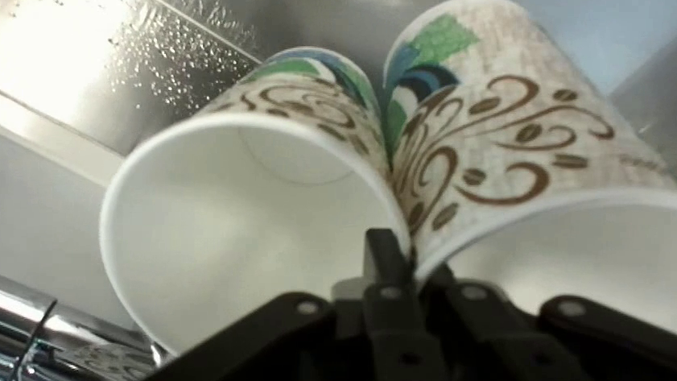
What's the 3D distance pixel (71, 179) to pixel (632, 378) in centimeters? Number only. 21.5
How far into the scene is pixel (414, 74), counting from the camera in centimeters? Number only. 21.1
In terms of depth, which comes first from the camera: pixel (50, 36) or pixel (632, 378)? pixel (632, 378)
